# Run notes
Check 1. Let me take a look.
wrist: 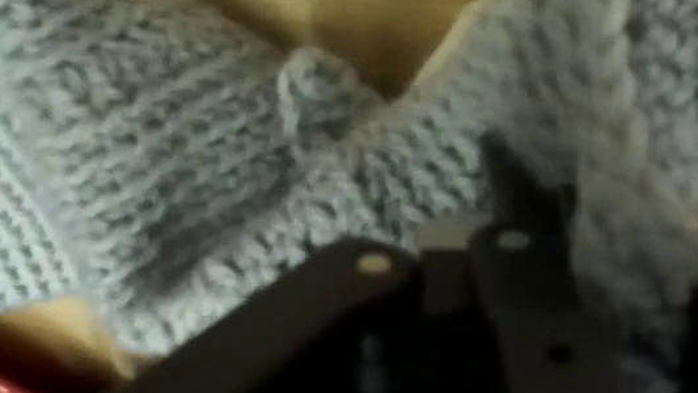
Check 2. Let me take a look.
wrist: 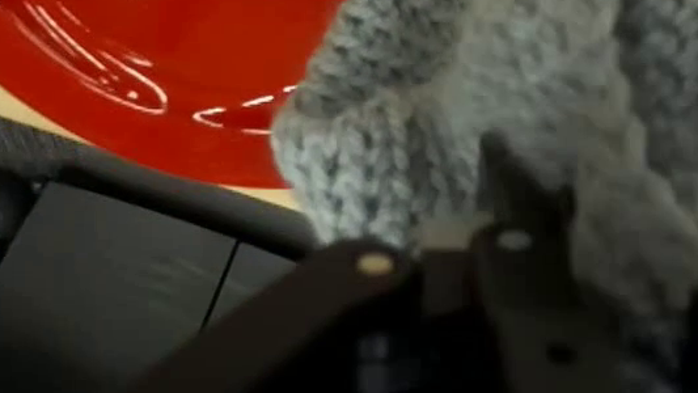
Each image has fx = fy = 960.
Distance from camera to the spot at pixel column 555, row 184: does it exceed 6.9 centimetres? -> Yes
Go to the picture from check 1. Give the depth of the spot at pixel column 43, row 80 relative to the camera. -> 18.4 centimetres
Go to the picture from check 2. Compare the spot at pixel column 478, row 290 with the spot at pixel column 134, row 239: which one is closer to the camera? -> The spot at pixel column 478, row 290
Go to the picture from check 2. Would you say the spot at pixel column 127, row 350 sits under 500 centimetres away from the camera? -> Yes
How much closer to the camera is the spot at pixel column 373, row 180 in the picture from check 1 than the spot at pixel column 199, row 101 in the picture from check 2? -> 30.5 centimetres
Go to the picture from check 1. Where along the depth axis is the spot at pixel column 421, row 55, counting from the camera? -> 21.0 centimetres
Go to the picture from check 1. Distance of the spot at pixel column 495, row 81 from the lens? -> 14.5 centimetres
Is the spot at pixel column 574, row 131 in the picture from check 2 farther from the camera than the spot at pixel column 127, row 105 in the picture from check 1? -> No
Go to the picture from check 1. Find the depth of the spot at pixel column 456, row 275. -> 12.8 centimetres
